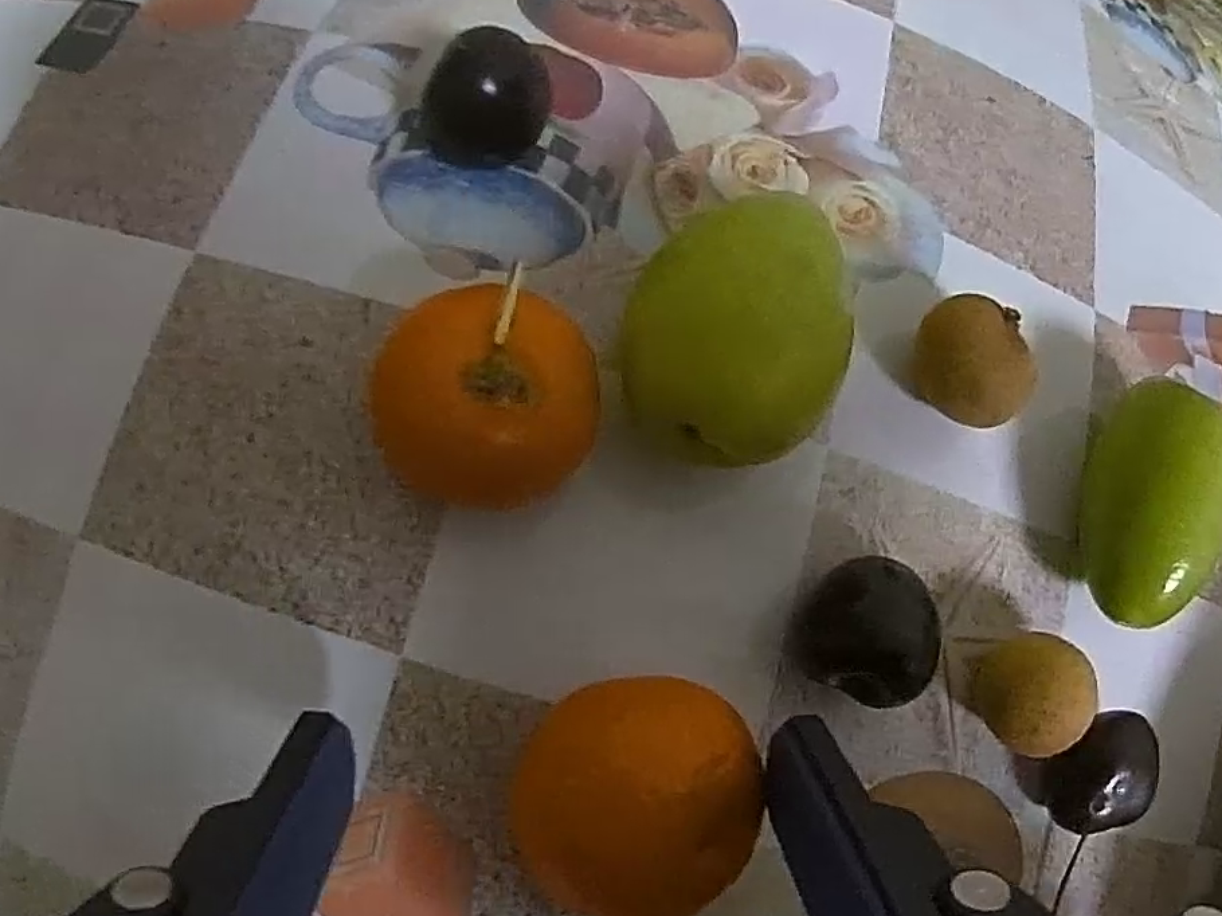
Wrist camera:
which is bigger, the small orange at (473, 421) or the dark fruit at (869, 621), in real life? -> The small orange
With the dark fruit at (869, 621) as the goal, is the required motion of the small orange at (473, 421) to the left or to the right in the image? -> Right
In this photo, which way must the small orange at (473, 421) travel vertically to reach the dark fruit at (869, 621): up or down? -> Down
